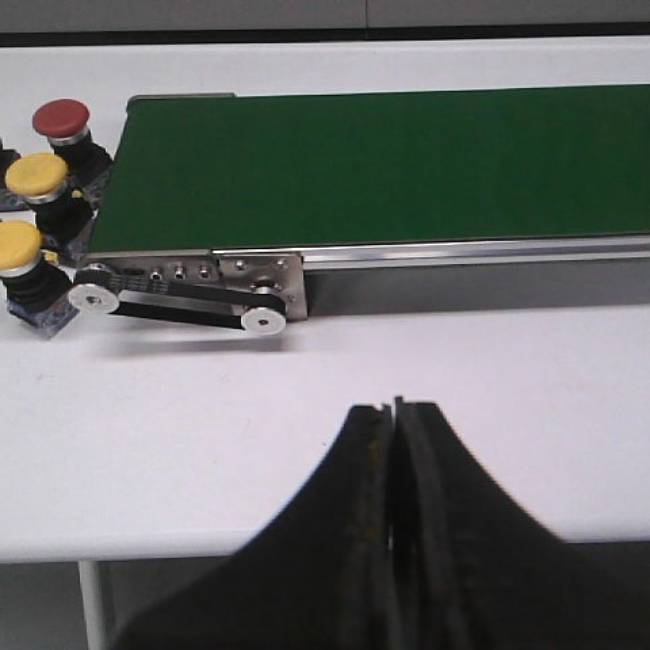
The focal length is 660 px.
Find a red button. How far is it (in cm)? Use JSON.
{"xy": [61, 118], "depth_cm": 46.7}
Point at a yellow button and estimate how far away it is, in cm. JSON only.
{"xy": [4, 247], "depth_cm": 39.6}
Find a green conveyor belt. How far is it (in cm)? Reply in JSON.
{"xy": [215, 172], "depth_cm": 44.1}
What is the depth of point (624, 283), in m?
0.473
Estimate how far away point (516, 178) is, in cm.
43.6
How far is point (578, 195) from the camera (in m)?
0.426
